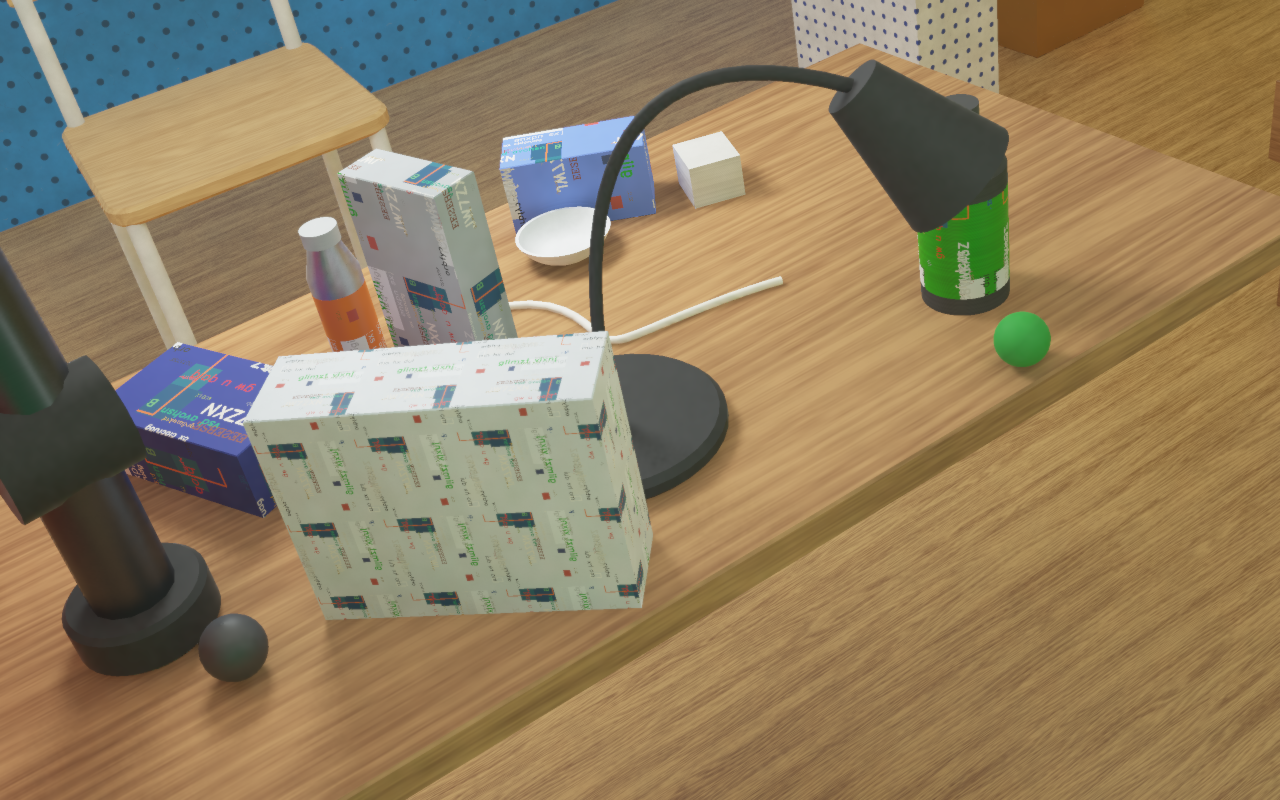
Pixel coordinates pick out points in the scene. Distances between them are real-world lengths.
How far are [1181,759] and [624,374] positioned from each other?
0.855m

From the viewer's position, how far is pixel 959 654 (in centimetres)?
170.1

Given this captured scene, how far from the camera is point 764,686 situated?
1.713 m

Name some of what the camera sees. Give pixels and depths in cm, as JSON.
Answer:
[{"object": "ball", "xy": [1022, 339], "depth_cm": 99.9}, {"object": "box", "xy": [575, 171], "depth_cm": 127.1}]

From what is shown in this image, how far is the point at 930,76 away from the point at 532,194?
439mm

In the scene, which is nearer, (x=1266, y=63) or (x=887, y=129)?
(x=887, y=129)

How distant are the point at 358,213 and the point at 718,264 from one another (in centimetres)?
32.4

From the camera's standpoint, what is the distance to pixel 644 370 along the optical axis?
42.17 inches

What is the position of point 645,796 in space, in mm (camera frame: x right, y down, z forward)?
(6, 450, 1612)

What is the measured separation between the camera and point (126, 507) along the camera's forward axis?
34.99 inches

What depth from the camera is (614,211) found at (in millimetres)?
1296

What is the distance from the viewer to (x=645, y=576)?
0.912 meters

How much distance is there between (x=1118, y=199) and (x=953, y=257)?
216mm

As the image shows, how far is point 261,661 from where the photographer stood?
0.892 m

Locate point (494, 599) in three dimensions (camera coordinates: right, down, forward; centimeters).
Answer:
(-9.3, 12.7, 90.4)

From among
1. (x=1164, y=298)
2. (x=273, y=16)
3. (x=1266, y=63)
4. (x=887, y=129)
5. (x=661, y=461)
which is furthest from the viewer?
(x=273, y=16)

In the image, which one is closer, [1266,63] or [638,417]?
[638,417]

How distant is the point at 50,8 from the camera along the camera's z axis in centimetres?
297.7
